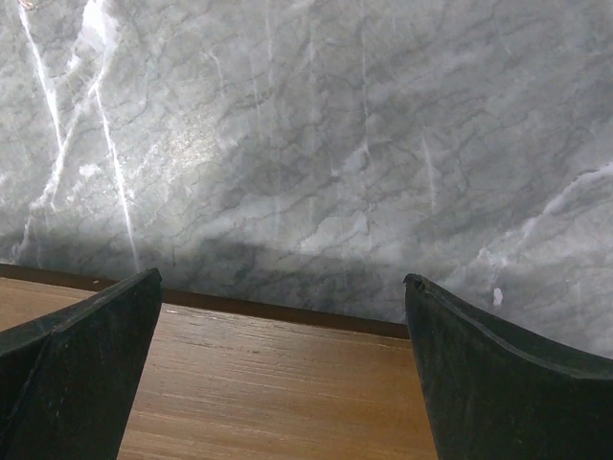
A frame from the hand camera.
[INFO] point (x=508, y=51) depth estimate: 5.5 in.
[INFO] point (x=608, y=264) behind point (x=563, y=79) (depth): 1.0 in.
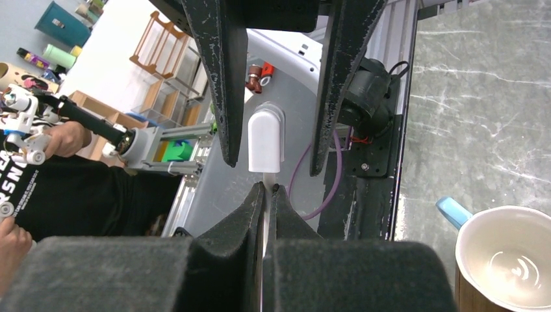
[INFO] point (x=146, y=95) depth estimate: 99.5 in.
[INFO] point (x=344, y=127) behind point (x=446, y=225) (depth): 5.8 in.
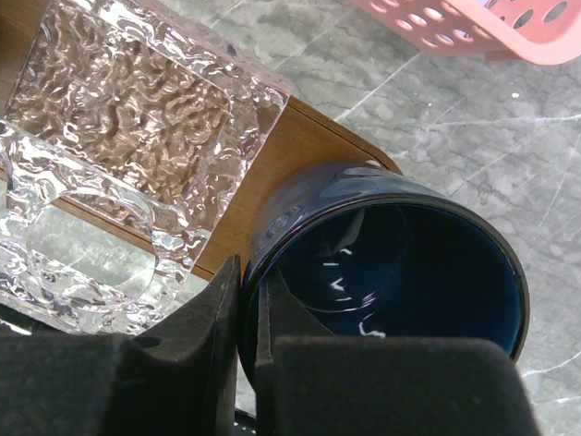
[INFO] point (x=359, y=97) depth estimate: 8.5 in.
[INFO] point (x=213, y=31) behind point (x=205, y=192) (depth): 3.4 in.
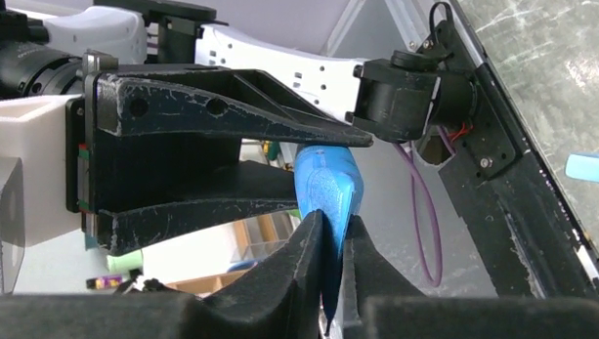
[INFO] point (x=19, y=179) depth estimate: 6.3 in.
